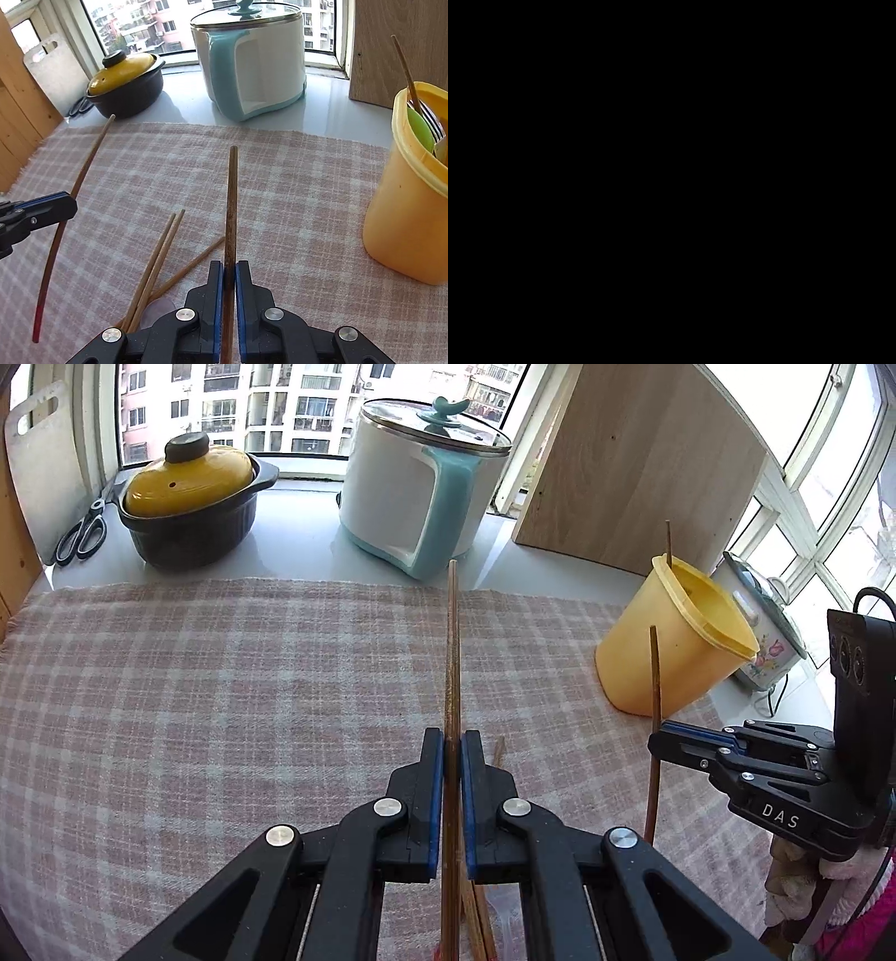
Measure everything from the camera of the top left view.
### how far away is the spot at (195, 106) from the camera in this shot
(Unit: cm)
approximately 40.9 cm

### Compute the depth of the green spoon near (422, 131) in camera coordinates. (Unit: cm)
approximately 12.3 cm

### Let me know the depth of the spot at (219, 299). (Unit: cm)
approximately 8.6 cm

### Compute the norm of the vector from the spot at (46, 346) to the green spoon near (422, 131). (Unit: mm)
approximately 442 mm

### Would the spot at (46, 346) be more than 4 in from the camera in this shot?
yes

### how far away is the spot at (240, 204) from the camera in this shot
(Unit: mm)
approximately 261 mm

